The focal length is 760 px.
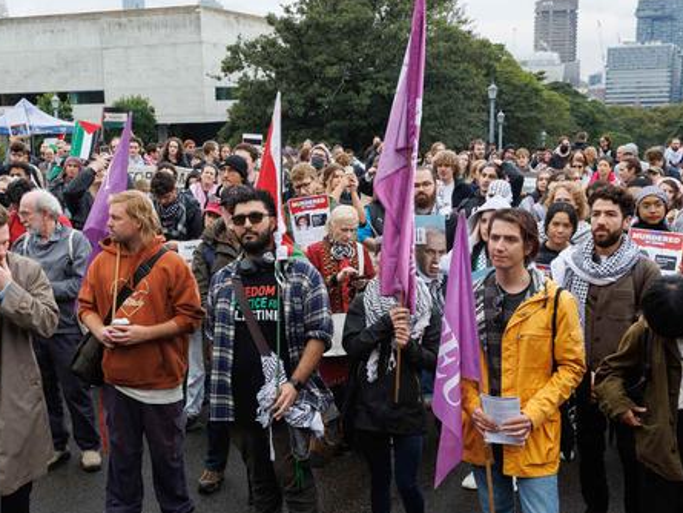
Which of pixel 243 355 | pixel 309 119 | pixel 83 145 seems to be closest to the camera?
pixel 243 355

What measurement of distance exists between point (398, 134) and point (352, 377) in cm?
132

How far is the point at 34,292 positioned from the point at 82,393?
168 cm

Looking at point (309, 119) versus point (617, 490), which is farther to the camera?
point (309, 119)

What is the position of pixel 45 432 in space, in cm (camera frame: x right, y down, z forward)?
(-159, 94, 409)

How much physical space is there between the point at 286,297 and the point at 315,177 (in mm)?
3507

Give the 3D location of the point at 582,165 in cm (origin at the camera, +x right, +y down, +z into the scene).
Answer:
(347, -131, 1080)

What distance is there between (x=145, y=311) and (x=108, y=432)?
0.89 meters

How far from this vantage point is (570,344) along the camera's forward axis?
11.6ft

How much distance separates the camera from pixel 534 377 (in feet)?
11.7

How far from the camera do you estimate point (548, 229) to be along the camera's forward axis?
17.2ft

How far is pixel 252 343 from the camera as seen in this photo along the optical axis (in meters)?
4.05

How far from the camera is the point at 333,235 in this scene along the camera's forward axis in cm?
532

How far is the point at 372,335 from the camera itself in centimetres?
388

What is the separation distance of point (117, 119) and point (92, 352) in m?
8.94

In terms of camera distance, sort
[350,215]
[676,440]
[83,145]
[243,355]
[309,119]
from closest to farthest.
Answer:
[676,440] < [243,355] < [350,215] < [83,145] < [309,119]

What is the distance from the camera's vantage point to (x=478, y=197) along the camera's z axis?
8.33 m

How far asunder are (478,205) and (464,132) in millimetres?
32516

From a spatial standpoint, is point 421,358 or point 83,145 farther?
point 83,145

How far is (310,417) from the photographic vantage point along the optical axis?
13.1ft

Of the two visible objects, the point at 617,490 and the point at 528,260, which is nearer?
the point at 528,260

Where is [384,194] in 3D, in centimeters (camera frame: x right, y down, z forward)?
(22, -31, 378)

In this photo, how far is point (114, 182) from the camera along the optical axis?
548 centimetres
